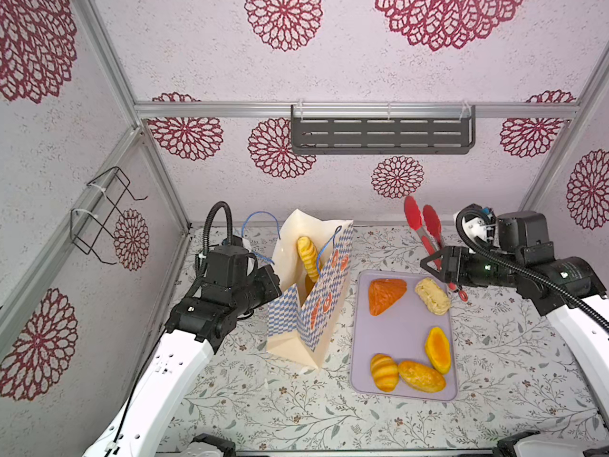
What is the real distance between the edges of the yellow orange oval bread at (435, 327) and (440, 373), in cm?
12.0
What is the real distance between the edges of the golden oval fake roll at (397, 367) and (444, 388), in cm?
11.6
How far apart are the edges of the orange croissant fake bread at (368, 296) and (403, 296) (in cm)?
9.8
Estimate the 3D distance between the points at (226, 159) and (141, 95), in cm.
26.3
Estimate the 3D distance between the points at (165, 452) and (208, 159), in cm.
79.1
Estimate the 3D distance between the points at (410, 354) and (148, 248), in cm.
81.6
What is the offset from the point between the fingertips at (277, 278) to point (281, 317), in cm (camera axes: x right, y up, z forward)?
0.6, -8.9, 1.5
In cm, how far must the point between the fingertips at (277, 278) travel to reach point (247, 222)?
13.7
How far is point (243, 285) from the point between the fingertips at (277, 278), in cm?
18.7
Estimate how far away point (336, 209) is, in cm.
125.0
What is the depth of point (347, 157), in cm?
108.9
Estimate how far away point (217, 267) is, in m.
0.553
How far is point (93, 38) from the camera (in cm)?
79.2
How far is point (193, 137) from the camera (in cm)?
102.5
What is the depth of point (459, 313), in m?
1.018
